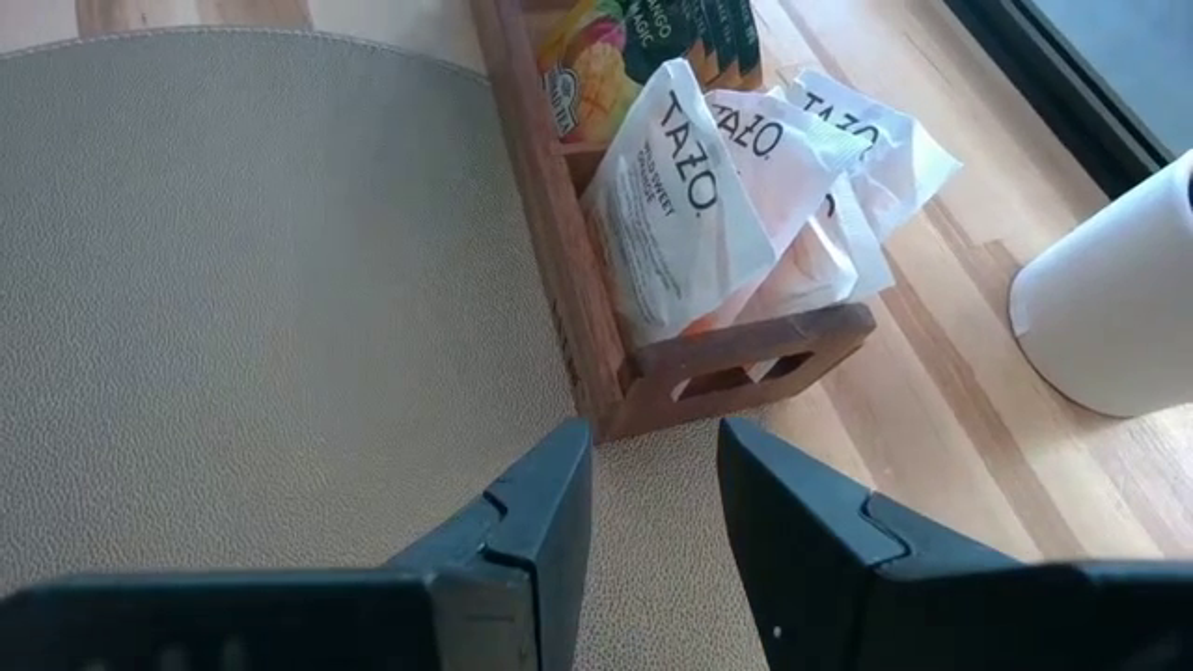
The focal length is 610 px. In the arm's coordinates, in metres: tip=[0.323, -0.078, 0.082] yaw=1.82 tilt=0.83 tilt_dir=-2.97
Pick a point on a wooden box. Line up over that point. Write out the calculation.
Wooden box: pixel (627, 379)
Going straight down, the gripper lands at: (615, 527)
Gap right in the picture ≈ -0.002 m
Gap up in the picture ≈ 0.029 m
Picture right, in the arm's axes = (cos(yaw), sin(yaw)) = (cos(1.82), sin(1.82)) = (-0.247, 0.969)
Picture up, in the arm's axes = (-sin(yaw), cos(yaw)) = (-0.969, -0.247)
Move = gap right × picture right + gap up × picture up = -0.002 × (-0.247, 0.969) + 0.029 × (-0.969, -0.247) = (-0.028, -0.009) m
New position = tip + move = (0.323, -0.078) + (-0.028, -0.009) = (0.295, -0.087) m
Length of the move = √((-0.028)² + (-0.009)²) = 0.029 m
Lined up to begin with (within 0.02 m)? 0.029 ≥ 0.02, so no
